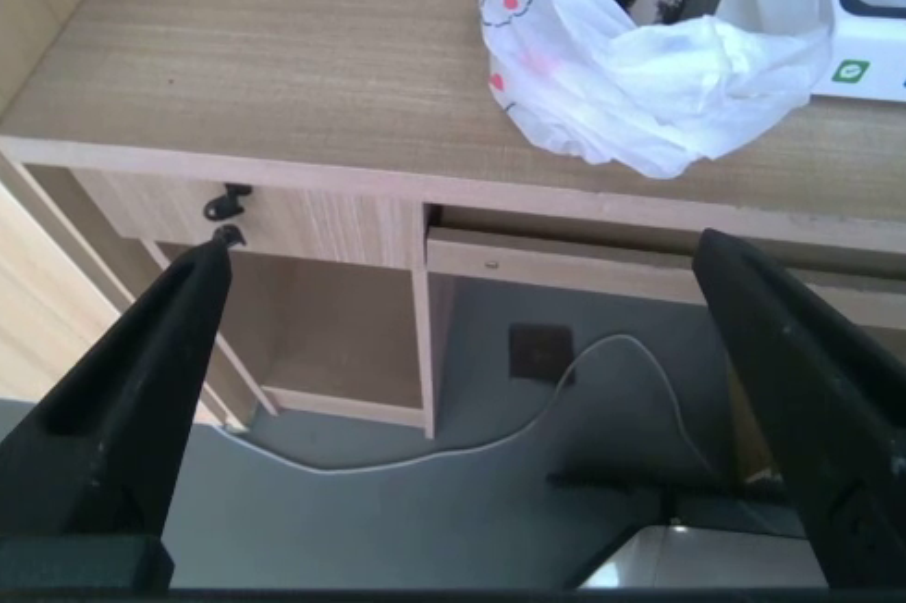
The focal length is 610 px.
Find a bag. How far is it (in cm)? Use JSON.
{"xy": [655, 97], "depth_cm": 29.4}
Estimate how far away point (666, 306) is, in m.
1.153
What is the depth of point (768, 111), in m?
0.306
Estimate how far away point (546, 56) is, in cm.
36.0
